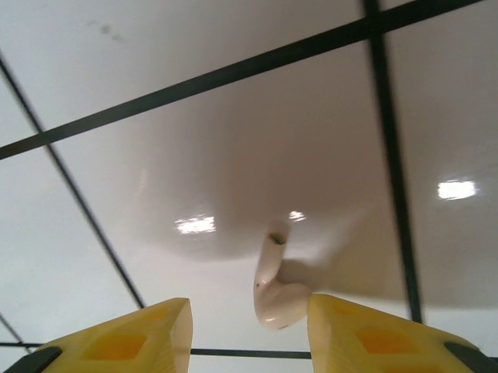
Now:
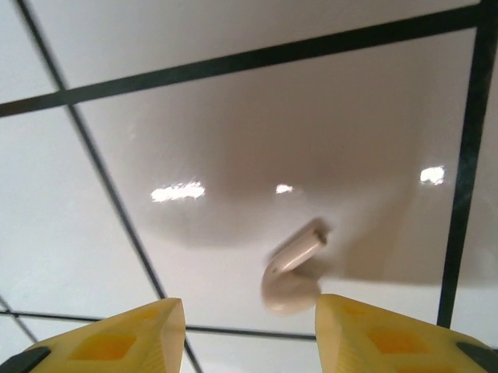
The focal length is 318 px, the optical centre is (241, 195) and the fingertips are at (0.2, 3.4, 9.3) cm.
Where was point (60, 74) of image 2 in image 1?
[36, 117]
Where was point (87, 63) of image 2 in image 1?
[57, 107]
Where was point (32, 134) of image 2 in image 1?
[21, 174]
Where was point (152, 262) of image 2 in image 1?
[138, 288]
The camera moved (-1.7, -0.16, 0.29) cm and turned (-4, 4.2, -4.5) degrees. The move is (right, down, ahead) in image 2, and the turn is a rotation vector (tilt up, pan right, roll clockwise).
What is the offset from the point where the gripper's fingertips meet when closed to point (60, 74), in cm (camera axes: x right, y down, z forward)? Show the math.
Same point in image 1: (36, 117)
Lens distortion: small
Without the rotation = (36, 117) rotated by (4, -4.2, 4.5) degrees = (4, 70)
Disparity in x = 4 - 60 = -56 px
Pixels from centre = 4 - 241 = -237 px
Depth = (focal length * move right - pixels from centre * move ahead) / disparity = (318 * (-1.7) - (-237) * 0.29) / (-56) = (-540.6 - (-68.73)) / (-56) = -471.87 / (-56) = 8.4 cm
Right of the camera = (x - centre x) * depth / focal length = (60 - 241) * 8.4 / 318 = -4.8 cm
Down from the camera = (y - centre y) * depth / focal length = (74 - 195) * 8.4 / 318 = -3.2 cm
Offset = (right, down, depth) - fingertips = (-4.8, -3.2, 8.4) - (0.2, 3.4, 9.3) = (-5.0, -6.6, -0.9) cm
Between the fingers? no
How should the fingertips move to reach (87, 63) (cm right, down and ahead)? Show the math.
Same point in image 1: (57, 107)
Lens distortion: small
Without the rotation = (57, 107) rotated by (4, -4.2, 4.5) degrees = (28, 61)
Disparity in x = 28 - 87 = -59 px
Pixels from centre = 28 - 241 = -213 px
Depth = (focal length * move right - pixels from centre * move ahead) / disparity = (318 * (-1.7) - (-213) * 0.29) / (-59) = (-540.6 - (-61.77)) / (-59) = -478.83 / (-59) = 8.1 cm
Right of the camera = (x - centre x) * depth / focal length = (87 - 241) * 8.1 / 318 = -3.9 cm
Down from the camera = (y - centre y) * depth / focal length = (63 - 195) * 8.1 / 318 = -3.4 cm
Offset = (right, down, depth) - fingertips = (-3.9, -3.4, 8.1) - (0.2, 3.4, 9.3) = (-4.1, -6.8, -1.2) cm
Between the fingers? no
